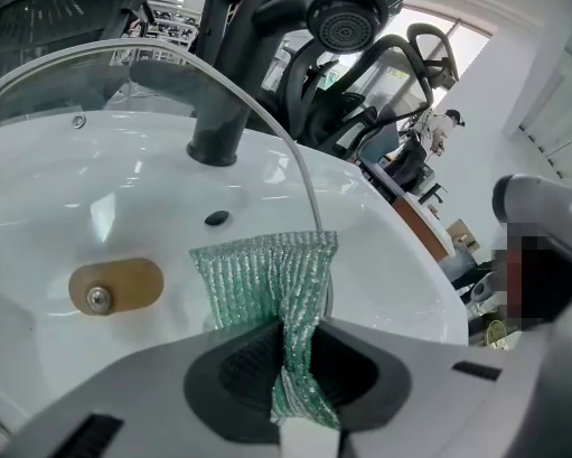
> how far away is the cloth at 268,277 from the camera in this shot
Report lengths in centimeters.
Looks like 9.7 centimeters.
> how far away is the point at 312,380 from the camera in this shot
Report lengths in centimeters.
Looks like 8.3 centimeters.
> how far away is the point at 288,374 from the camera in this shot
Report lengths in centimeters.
Looks like 8.4 centimeters.
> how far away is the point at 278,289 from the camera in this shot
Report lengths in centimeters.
Looks like 9.6 centimeters.
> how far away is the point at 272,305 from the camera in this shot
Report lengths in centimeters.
Looks like 9.6 centimeters.
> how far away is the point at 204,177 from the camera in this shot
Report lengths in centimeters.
Looks like 12.3 centimeters.
